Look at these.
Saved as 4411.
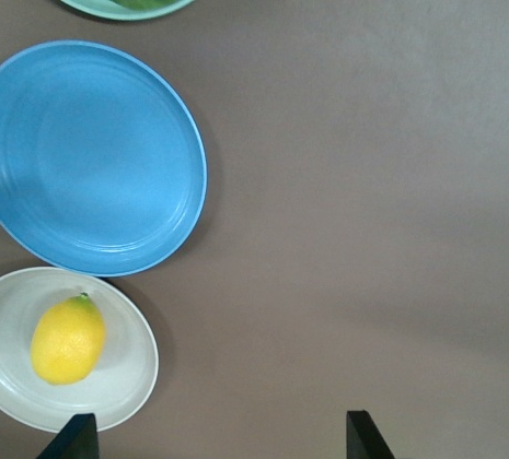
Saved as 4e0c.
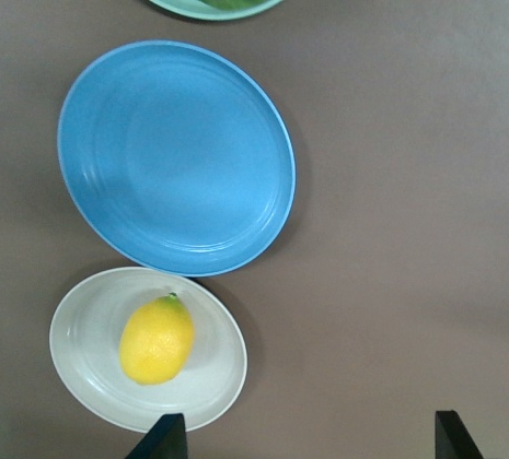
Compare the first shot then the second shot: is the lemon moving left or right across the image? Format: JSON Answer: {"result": "right"}
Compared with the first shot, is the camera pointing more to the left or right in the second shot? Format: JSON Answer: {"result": "left"}
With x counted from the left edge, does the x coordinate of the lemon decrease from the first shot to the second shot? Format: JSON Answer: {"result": "no"}
